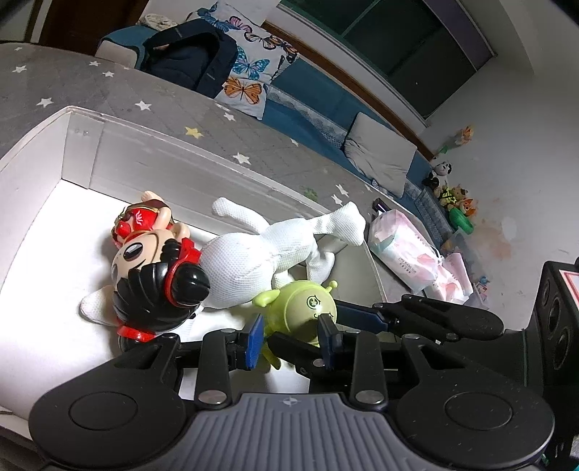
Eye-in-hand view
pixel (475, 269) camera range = 158.8 centimetres
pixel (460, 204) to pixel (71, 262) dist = 244.3 centimetres
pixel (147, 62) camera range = 75.2 centimetres
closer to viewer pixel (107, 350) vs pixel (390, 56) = Pixel (107, 350)
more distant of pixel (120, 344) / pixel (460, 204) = Pixel (460, 204)
